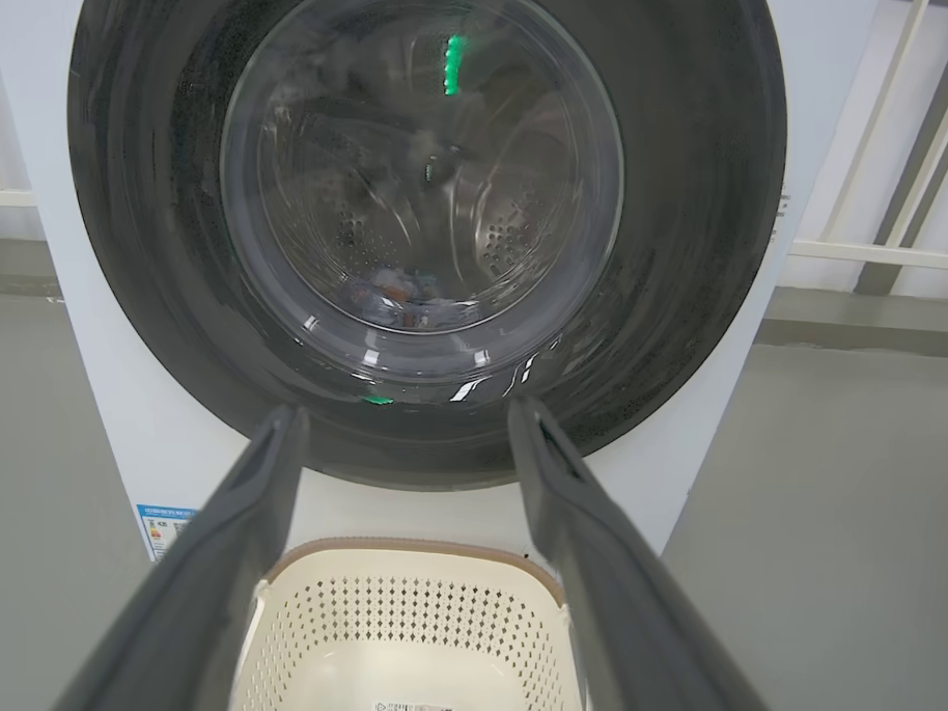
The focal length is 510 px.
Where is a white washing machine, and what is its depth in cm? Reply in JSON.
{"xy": [421, 172], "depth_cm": 37.5}
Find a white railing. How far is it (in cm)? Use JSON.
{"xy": [2, 195], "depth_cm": 100.2}
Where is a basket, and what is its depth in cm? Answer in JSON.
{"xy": [403, 624], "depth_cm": 51.8}
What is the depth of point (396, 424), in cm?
41.6
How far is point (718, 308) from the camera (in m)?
0.342
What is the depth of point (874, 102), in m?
1.060
